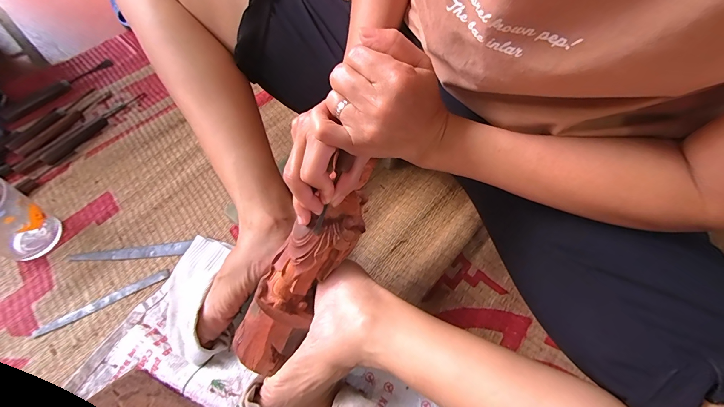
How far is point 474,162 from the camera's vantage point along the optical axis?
277 mm

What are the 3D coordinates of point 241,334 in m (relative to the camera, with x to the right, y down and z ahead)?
(-0.131, 0.143, 0.354)

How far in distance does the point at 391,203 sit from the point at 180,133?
15.53 inches

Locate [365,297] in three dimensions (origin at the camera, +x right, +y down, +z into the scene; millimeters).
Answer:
(3, 98, 338)

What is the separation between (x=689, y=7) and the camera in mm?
139

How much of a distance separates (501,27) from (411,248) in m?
0.34

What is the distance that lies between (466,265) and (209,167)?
437mm

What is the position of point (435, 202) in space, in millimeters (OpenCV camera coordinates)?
(116, -2, 512)

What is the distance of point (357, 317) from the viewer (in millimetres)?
324

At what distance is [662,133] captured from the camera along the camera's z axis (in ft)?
0.81

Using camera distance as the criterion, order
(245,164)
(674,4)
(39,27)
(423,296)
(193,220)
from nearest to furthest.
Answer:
1. (674,4)
2. (245,164)
3. (423,296)
4. (193,220)
5. (39,27)

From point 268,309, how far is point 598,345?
29.9 cm

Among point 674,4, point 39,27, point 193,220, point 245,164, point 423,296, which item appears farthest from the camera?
point 39,27

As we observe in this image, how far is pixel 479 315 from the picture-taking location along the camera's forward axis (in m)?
0.44

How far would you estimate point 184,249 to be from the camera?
47.6 cm

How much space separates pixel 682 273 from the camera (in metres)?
0.25

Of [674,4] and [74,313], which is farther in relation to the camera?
[74,313]

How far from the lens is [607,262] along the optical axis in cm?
26.5

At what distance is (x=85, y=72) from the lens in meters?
0.65

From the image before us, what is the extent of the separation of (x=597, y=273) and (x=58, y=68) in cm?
94.0

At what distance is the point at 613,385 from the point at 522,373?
0.07 metres

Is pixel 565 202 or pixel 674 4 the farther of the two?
pixel 565 202
